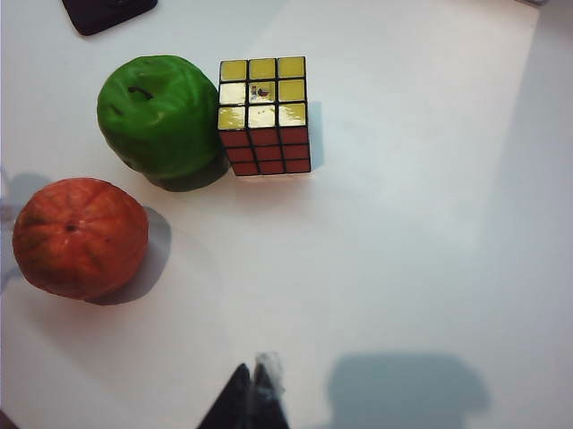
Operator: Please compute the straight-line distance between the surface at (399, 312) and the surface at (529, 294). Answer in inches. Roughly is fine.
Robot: Approximately 3 inches.
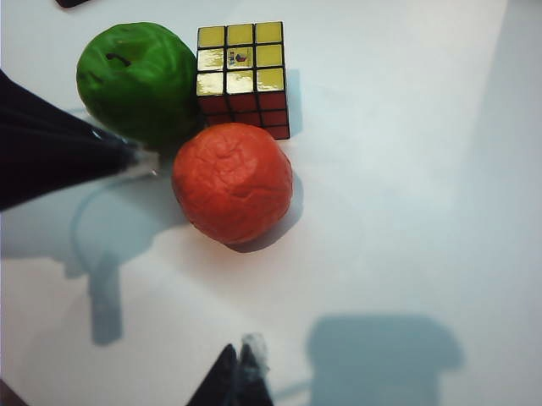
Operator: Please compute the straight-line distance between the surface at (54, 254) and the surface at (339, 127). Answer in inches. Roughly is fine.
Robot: Approximately 9 inches.
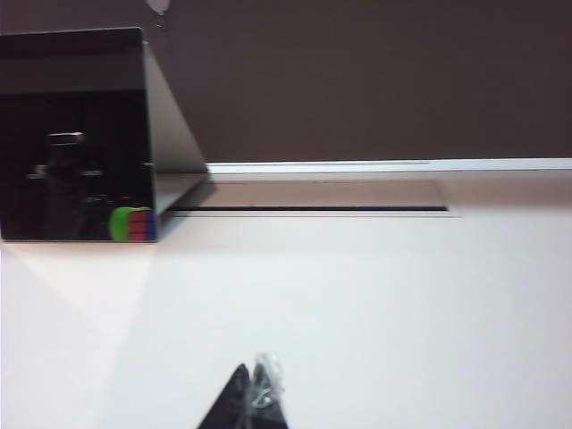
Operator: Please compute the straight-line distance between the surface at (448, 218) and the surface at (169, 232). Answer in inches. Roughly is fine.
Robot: Approximately 13 inches.
